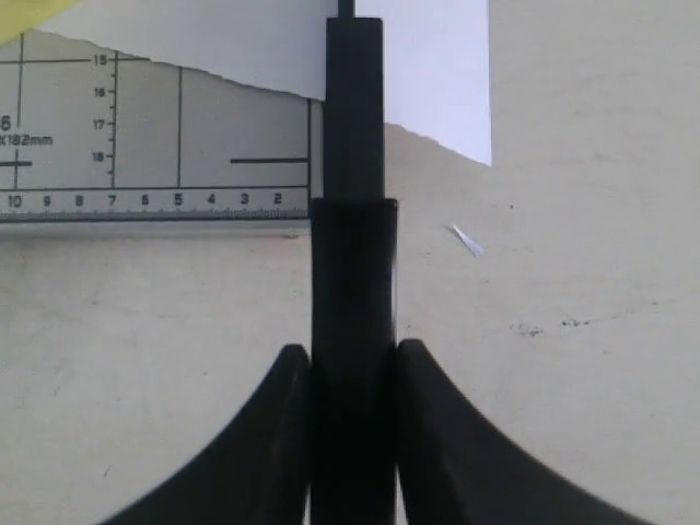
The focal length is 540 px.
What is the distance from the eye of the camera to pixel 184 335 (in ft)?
0.650

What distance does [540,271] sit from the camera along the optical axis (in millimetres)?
191

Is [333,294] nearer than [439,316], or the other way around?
[333,294]

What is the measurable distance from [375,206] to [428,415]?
4.1 centimetres

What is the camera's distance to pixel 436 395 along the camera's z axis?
0.289 ft

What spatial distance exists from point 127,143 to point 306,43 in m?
0.062

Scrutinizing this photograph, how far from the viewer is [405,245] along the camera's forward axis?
0.640 feet

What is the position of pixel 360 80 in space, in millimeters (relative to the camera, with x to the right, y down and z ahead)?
(3, -34, 115)

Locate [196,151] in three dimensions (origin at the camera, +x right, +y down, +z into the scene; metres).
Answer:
(-0.045, -0.026, 0.162)

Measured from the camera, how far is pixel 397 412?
0.087 m

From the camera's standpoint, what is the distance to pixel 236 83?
6.38 inches

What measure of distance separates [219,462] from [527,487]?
39 millimetres

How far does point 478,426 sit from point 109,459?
0.167 meters

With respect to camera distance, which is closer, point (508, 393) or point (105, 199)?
point (105, 199)

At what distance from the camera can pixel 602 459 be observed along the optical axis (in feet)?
0.611

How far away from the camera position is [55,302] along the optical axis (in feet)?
0.662

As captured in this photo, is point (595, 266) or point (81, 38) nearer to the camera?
point (81, 38)
